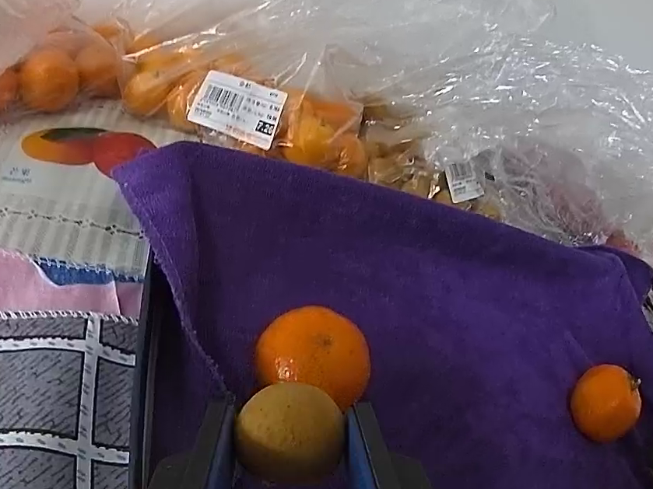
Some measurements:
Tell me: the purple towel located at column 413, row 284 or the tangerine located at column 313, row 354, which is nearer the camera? The tangerine
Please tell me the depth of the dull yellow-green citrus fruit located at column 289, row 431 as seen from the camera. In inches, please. 4.1 in
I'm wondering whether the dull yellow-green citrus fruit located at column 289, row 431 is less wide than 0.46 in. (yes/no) No
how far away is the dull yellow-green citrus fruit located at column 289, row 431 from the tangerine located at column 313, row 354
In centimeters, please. 5.6 cm
